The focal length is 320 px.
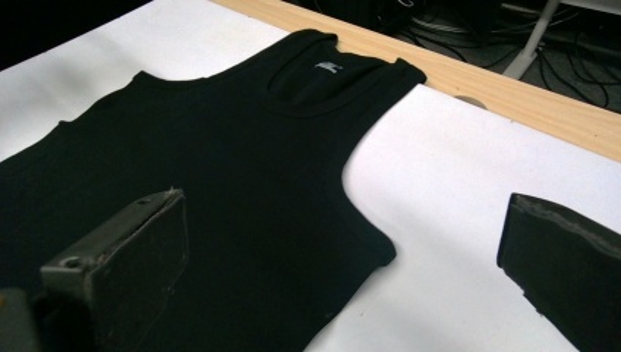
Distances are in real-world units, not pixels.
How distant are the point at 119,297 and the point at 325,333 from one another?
0.597 feet

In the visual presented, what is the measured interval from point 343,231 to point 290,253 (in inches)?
1.77

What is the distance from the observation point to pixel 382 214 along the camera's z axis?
265 mm

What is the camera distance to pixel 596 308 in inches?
2.56

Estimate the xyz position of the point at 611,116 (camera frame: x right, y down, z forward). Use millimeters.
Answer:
(316, -62, 332)

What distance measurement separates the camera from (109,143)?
34.5 cm

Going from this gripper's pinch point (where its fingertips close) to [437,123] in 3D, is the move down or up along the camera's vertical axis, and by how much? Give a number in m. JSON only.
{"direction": "up", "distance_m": 0.059}

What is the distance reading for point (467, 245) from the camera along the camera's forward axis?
0.24m

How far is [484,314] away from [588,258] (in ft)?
0.57

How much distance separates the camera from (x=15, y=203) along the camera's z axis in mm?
309

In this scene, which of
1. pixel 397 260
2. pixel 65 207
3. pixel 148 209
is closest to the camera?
pixel 148 209

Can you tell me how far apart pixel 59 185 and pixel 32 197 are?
0.99 inches

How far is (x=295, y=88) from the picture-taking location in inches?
14.49

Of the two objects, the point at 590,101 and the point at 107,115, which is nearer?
the point at 107,115

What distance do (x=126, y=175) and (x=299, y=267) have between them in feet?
0.66

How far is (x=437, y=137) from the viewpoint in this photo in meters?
0.31

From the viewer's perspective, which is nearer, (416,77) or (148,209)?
(148,209)

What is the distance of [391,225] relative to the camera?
0.846 feet

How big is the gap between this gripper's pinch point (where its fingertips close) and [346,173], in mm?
183

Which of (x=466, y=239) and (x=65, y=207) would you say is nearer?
(x=466, y=239)

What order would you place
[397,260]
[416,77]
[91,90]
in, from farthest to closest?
1. [91,90]
2. [416,77]
3. [397,260]

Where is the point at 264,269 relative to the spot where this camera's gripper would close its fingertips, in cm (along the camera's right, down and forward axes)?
(-4.4, 6.4, 13.1)

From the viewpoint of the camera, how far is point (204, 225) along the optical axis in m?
0.27

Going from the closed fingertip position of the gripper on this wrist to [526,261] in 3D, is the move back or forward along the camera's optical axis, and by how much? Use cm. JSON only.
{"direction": "back", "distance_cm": 3.0}

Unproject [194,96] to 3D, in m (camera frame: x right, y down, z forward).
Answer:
(-0.139, -0.096, 0.381)

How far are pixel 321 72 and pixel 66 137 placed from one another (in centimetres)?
30.1

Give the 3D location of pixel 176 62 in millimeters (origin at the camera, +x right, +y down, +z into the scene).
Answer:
(-185, -157, 439)
